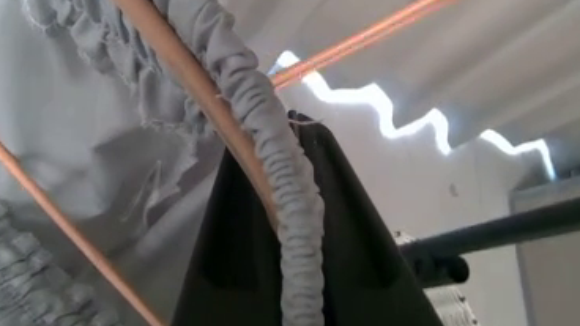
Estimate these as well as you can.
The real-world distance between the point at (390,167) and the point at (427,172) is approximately 12.2cm.
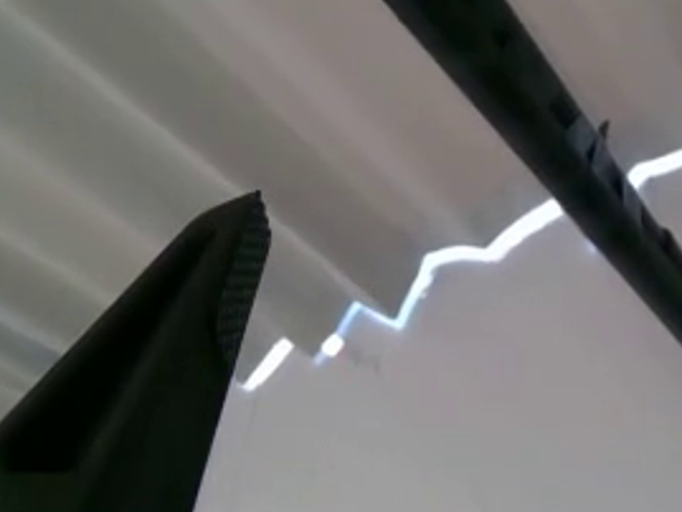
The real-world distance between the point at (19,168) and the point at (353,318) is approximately 54.3cm.
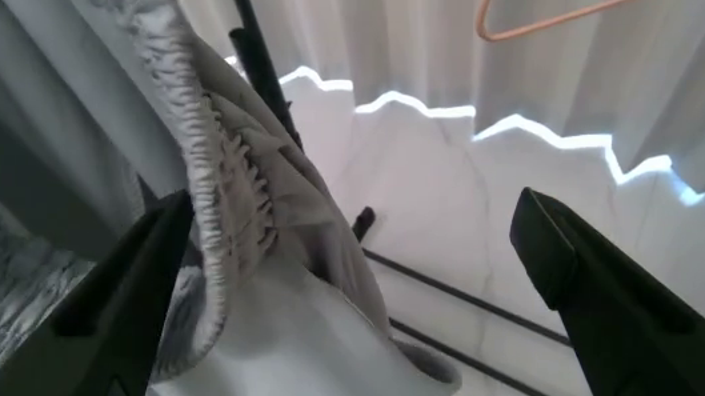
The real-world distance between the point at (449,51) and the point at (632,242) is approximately 69.1cm.
